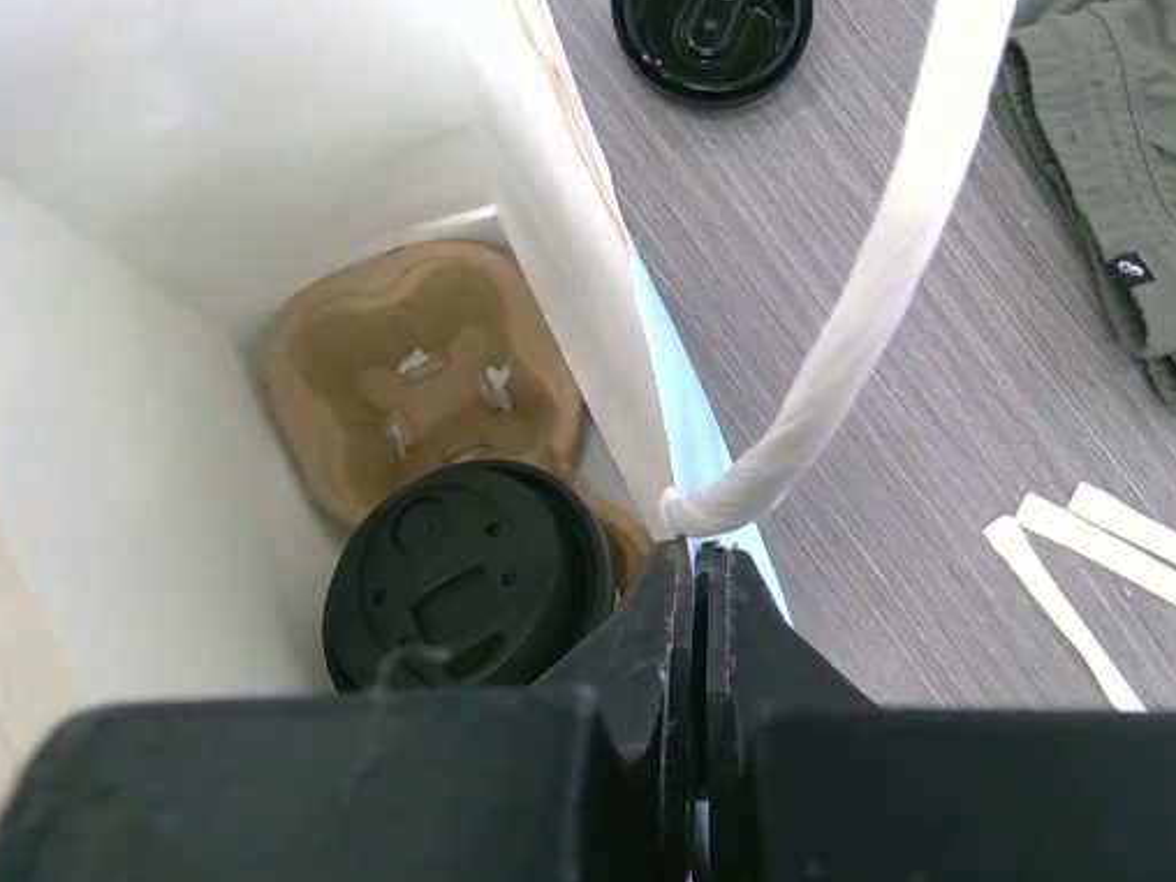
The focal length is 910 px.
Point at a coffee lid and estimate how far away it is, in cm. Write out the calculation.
Position in the image: (466, 579)
Edge pixels: (334, 577), (612, 569)
Size in pixels = sqrt((612 - 334)^2 + (577 - 569)^2) = 278 px
Actual size ≈ 8.8 cm
Distance from the camera = focal length * actual size / size in pixels = 910 * 8.8 / 278 = 28.8 cm
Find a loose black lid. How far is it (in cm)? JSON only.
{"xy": [711, 5], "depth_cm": 41.6}
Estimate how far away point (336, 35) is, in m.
0.25
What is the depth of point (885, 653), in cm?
38.5
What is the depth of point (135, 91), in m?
0.23
